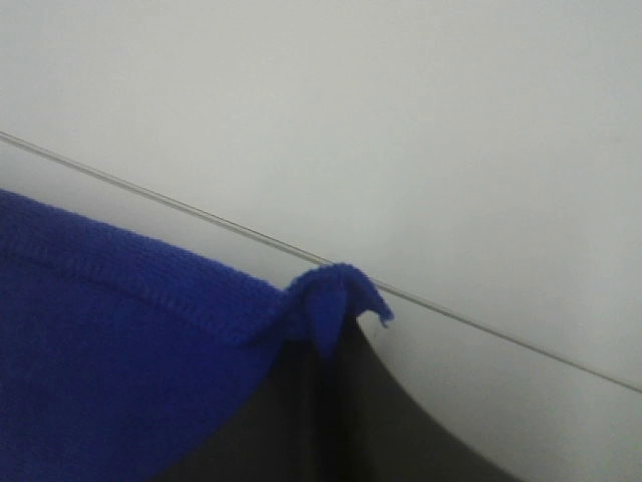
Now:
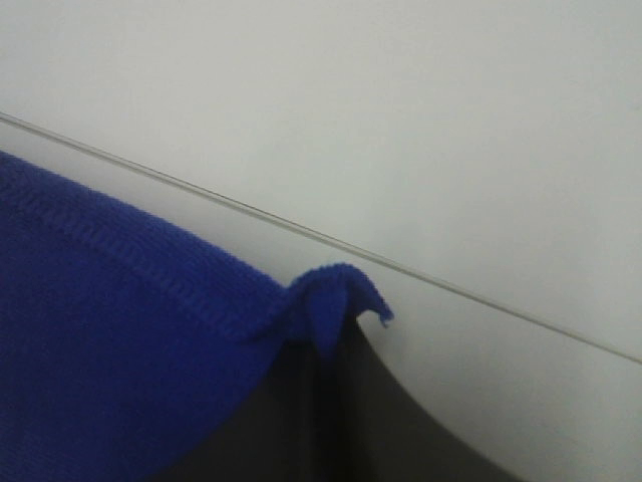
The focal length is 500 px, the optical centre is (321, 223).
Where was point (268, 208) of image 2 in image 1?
[273, 229]
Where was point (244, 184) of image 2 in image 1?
[251, 207]
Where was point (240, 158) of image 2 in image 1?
[248, 182]
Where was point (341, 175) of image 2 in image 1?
[341, 199]
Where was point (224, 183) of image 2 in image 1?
[233, 206]
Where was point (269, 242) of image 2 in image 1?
[274, 261]
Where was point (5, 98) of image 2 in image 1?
[32, 126]
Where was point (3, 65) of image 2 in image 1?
[30, 94]
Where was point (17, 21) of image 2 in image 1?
[42, 52]
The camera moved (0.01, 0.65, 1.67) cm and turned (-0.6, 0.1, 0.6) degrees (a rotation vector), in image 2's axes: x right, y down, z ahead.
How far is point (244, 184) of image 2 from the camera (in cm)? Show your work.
In image 1: (251, 207)
Lens distortion: small
Without the rotation = (251, 207) rotated by (0.6, -0.1, -0.6) degrees = (250, 202)
Parallax in y = 202 - 184 = 18 px
Pixels from centre = 202 - 223 = -21 px
Depth = (focal length * move down - pixels from centre * move ahead) / parallax = (500 * 0.65 - (-21) * 1.67) / 18 = (325 - (-35.07)) / 18 = 360.07 / 18 = 20.0 cm
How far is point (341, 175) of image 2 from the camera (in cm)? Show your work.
In image 1: (341, 199)
Lens distortion: small
Without the rotation = (341, 199) rotated by (0.6, -0.1, -0.6) degrees = (340, 194)
Parallax in y = 194 - 175 = 19 px
Pixels from centre = 194 - 223 = -29 px
Depth = (focal length * move down - pixels from centre * move ahead) / parallax = (500 * 0.65 - (-29) * 1.67) / 19 = (325 - (-48.43)) / 19 = 373.43 / 19 = 19.7 cm
